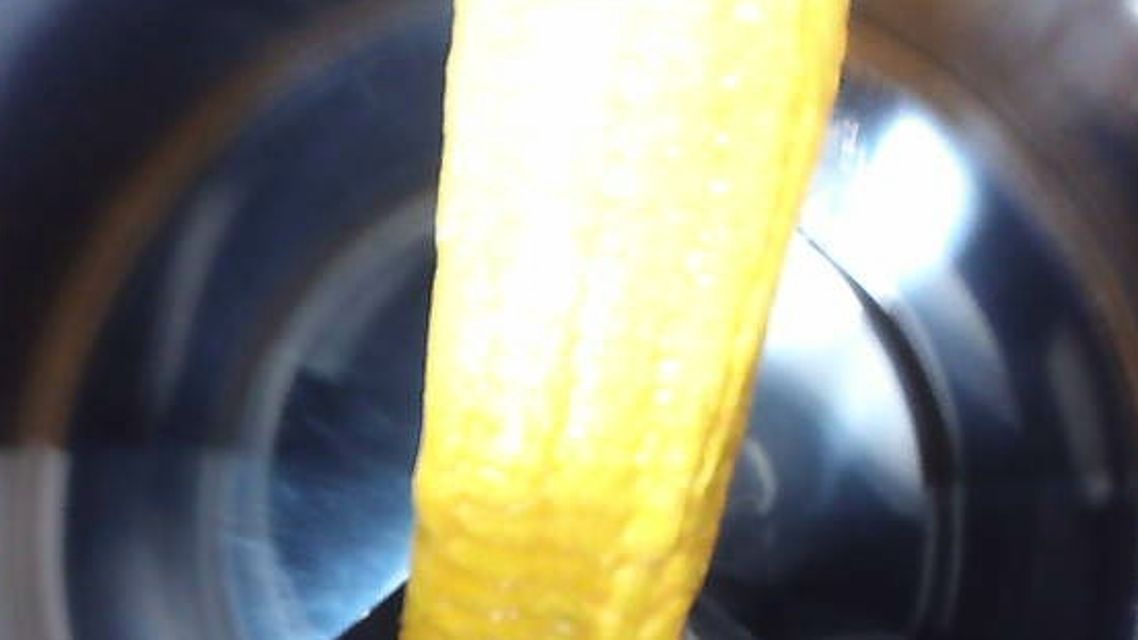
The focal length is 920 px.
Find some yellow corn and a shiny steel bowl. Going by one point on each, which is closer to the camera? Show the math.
Yellow corn: at (620, 363), depth ≈ 10.0 cm
Shiny steel bowl: at (188, 464), depth ≈ 18.3 cm
Comparison: 10.0 < 18.3
Answer: yellow corn
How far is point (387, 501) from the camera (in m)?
0.194
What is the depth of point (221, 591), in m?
0.187
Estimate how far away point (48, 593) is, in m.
0.171
